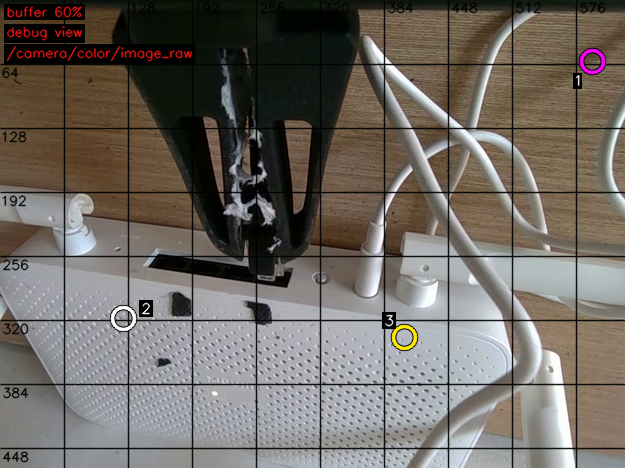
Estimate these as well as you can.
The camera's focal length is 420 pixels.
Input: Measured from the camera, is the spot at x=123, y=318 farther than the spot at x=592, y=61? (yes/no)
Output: Yes
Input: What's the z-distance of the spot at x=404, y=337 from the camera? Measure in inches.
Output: Roughly 5.9 in
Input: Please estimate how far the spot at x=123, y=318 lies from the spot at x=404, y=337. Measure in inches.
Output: Roughly 4.3 in
